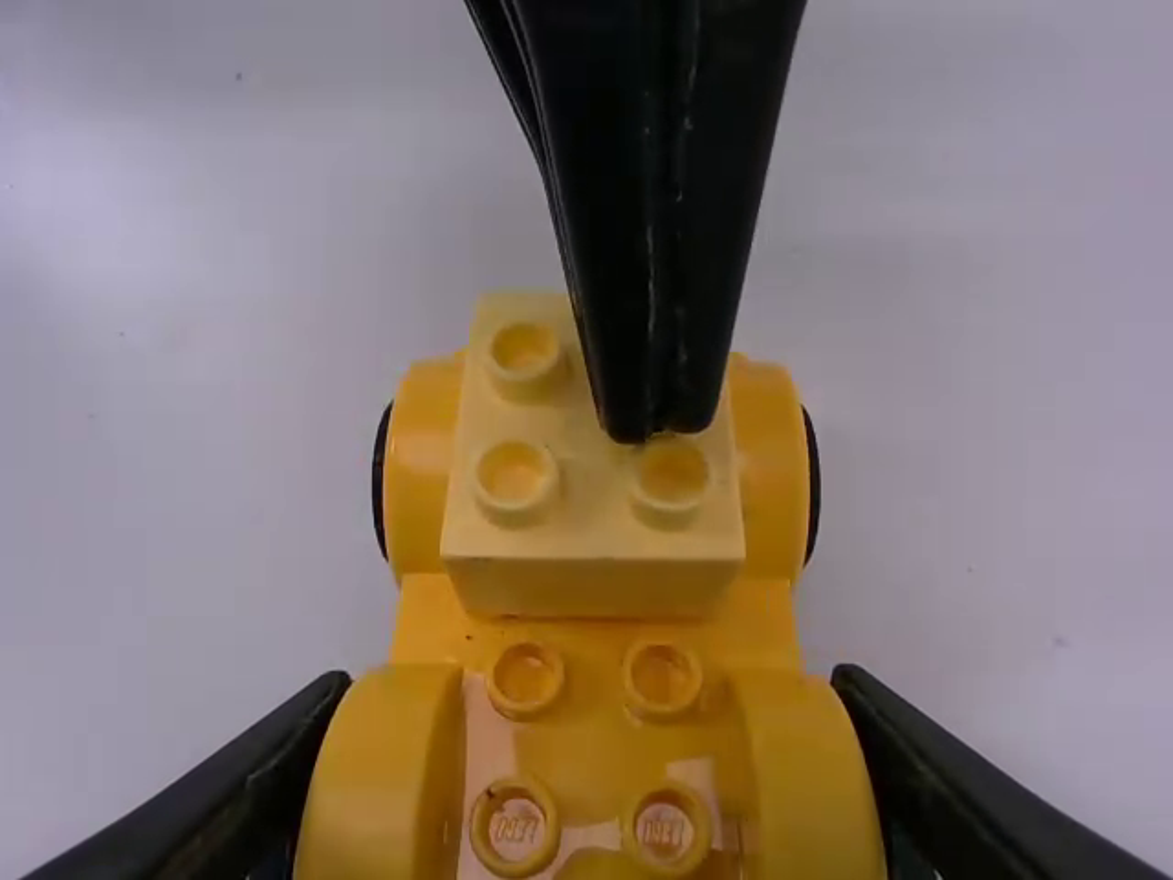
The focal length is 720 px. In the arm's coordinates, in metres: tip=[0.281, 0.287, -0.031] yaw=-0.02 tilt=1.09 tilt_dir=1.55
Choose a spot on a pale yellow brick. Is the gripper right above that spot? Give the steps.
Pale yellow brick: pixel (591, 545)
Going straight down, the gripper lands at: (594, 712)
Gap right in the picture ≈ 0.000 m
Gap up in the picture ≈ 0.011 m
Picture right, in the arm's axes = (cos(yaw), sin(yaw)) = (cos(-0.02), sin(-0.02)) = (1.000, -0.020)
Picture up, in the arm's axes = (-sin(yaw), cos(yaw)) = (0.020, 1.000)
Move = gap right × picture right + gap up × picture up = 0.000 × (1.000, -0.020) + 0.011 × (0.020, 1.000) = (0.000, 0.011) m
Target = tip + move = (0.281, 0.287) + (0.000, 0.011) = (0.281, 0.298) m
Length of the move = √(0.000² + 0.011²) = 0.011 m
Lined up (within 0.02 m)? 0.011 < 0.02, so yes
